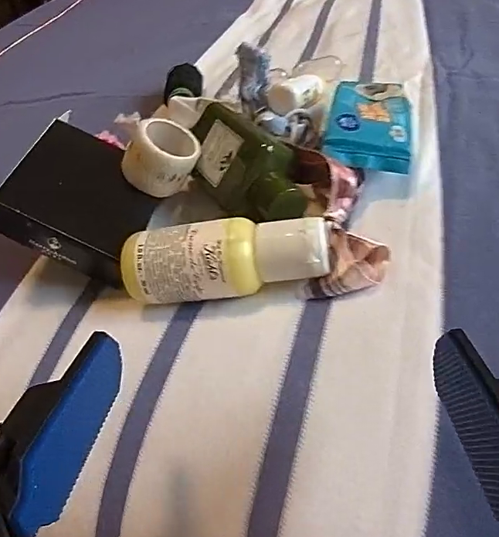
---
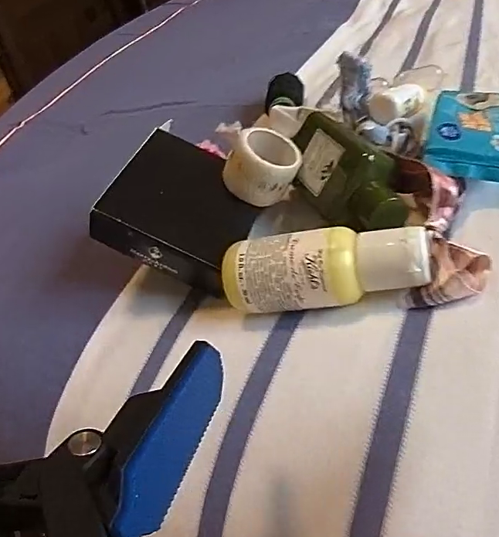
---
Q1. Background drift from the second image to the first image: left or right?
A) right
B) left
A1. B

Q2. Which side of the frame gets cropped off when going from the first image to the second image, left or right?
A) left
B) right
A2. B

